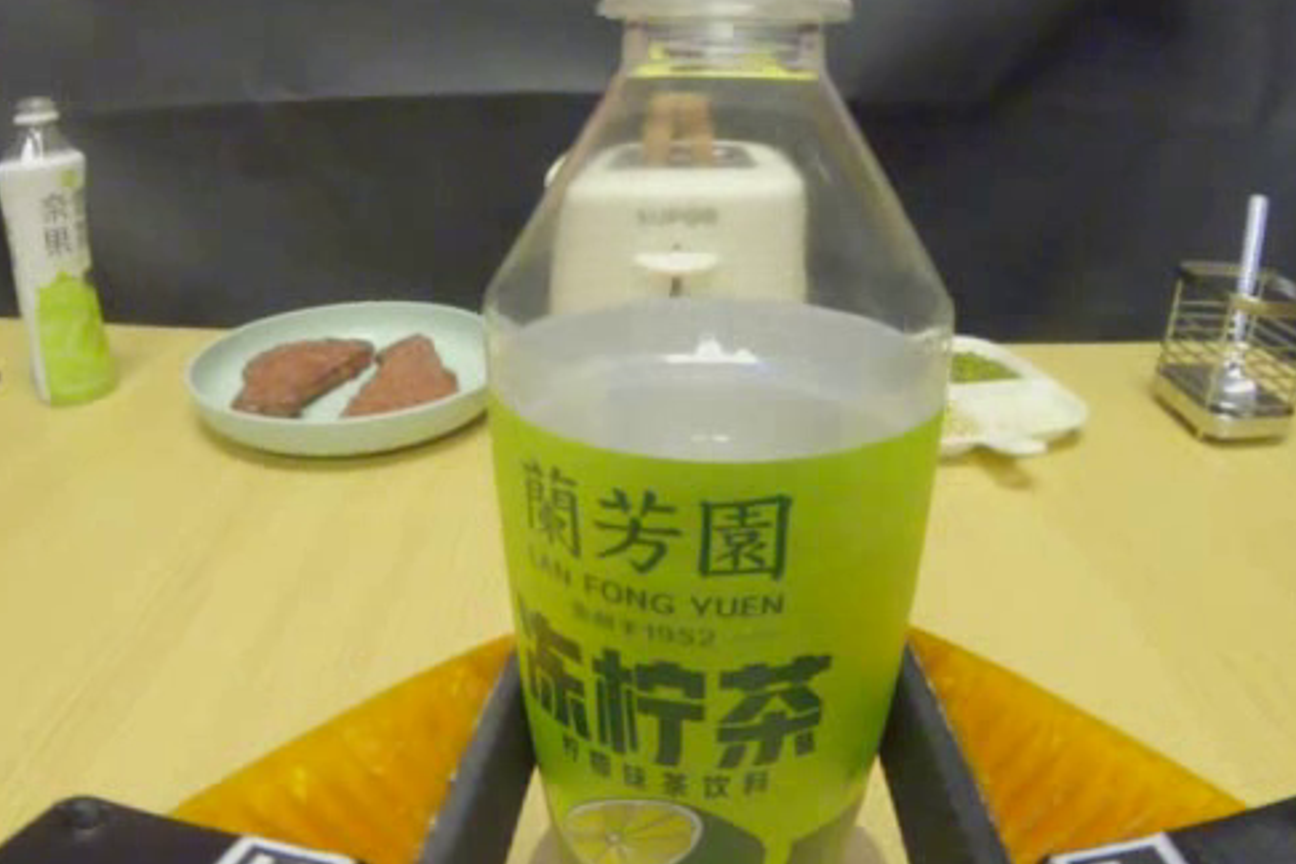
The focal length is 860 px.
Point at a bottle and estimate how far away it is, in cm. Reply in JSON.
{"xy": [721, 310], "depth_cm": 9.2}
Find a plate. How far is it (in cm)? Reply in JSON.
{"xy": [318, 436], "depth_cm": 38.1}
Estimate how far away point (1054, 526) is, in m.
0.355
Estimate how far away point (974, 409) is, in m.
0.448
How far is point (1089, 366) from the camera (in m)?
0.568
